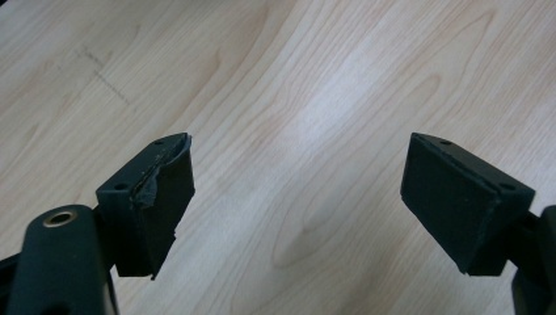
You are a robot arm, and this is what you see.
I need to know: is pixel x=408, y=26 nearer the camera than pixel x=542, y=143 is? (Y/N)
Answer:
N.
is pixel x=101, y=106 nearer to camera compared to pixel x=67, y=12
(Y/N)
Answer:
Y.
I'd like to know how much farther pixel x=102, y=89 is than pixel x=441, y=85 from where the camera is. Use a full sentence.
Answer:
Taking pixel x=441, y=85 as the reference, pixel x=102, y=89 is farther away by 79 mm.
